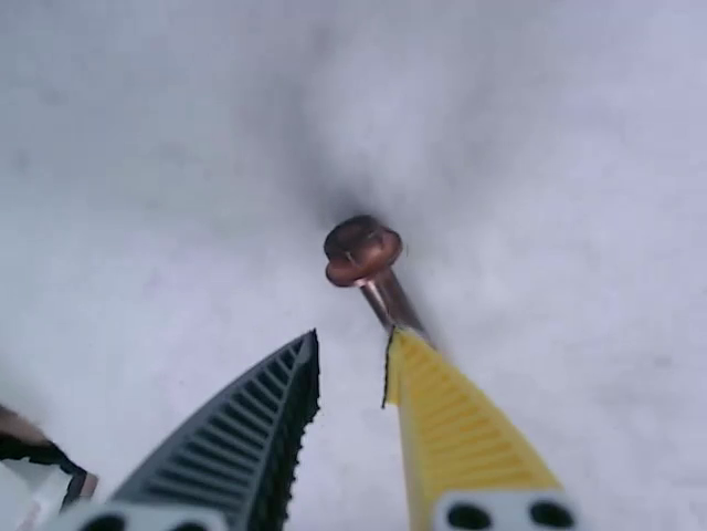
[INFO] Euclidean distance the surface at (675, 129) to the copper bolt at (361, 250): 2.9 in
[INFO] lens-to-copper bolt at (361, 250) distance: 4.7 in
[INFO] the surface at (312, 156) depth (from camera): 5.0 in
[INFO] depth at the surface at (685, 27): 3.9 in
